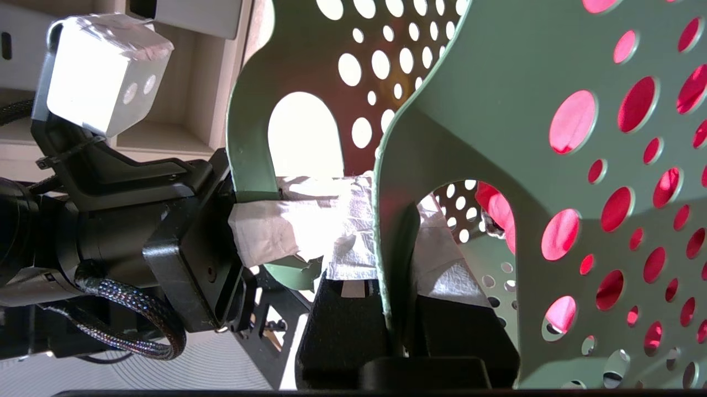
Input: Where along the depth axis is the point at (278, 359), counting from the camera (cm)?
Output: 52.3
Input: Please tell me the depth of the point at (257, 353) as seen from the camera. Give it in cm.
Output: 54.5
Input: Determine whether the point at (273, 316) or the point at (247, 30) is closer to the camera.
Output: point at (273, 316)
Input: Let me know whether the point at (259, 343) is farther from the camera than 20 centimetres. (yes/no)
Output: Yes
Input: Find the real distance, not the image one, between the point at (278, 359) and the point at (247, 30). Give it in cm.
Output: 152.9
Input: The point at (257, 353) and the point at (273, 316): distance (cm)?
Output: 5.8
